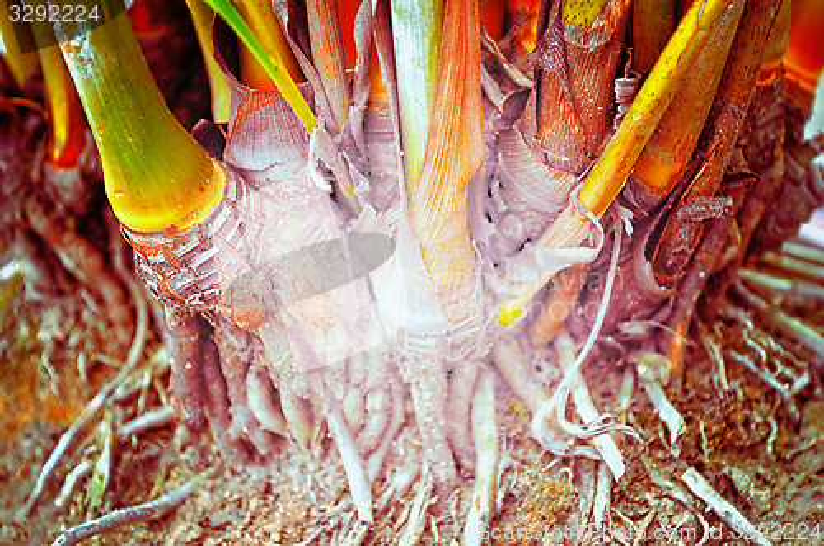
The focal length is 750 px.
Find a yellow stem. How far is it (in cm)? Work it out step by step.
Location: (137, 131)
Endpoints: (70, 0), (187, 226)
Size in pixels = sqrt((187 - 70)**2 + (226 - 0)**2) = 254 px
Real size ~ 13.0 cm
Depth = focal length * real size / size in pixels = 750 * 13.0 / 254 = 38.4 cm
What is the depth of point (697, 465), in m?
0.491
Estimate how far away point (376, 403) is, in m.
0.503
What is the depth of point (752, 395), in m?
0.551
